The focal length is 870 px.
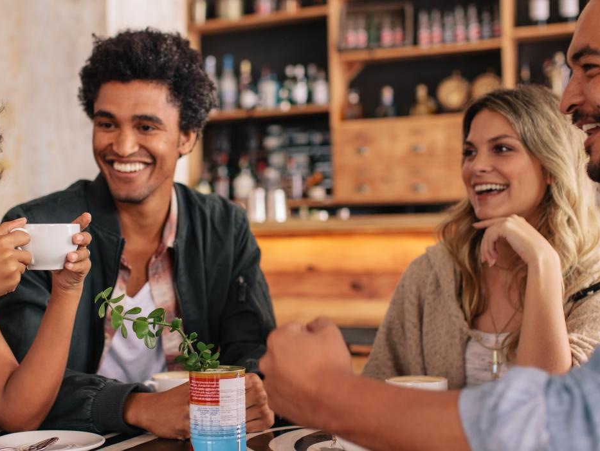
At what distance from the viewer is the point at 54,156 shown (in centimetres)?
405

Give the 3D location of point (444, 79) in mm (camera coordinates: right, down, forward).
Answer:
(901, -917, 5617)

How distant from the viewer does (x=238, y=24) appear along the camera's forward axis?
570 cm

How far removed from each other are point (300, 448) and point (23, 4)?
3.54 m

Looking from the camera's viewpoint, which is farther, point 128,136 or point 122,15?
point 122,15

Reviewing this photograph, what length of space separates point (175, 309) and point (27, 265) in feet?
2.69

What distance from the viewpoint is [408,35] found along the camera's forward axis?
5.45 meters

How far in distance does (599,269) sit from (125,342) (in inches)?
42.8

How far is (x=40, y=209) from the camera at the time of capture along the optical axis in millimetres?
2020

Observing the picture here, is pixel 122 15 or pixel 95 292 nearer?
pixel 95 292

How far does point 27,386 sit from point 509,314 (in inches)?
42.7

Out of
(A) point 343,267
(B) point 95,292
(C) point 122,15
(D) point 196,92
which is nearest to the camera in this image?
(B) point 95,292

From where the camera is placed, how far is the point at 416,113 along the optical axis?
5.54m

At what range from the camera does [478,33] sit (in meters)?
5.37

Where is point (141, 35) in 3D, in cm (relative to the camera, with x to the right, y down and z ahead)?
(-43, -51, 233)

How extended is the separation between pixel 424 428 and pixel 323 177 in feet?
16.4

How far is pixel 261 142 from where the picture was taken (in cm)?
596

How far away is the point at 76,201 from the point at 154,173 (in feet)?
0.69

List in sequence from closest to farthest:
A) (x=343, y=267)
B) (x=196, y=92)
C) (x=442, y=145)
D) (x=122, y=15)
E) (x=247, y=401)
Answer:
1. (x=247, y=401)
2. (x=196, y=92)
3. (x=343, y=267)
4. (x=122, y=15)
5. (x=442, y=145)

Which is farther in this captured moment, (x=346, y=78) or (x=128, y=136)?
(x=346, y=78)

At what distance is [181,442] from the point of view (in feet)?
4.13

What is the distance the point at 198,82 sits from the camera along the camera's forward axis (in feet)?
7.77

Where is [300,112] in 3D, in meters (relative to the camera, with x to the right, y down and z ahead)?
(0.00, -0.72, 5.62)
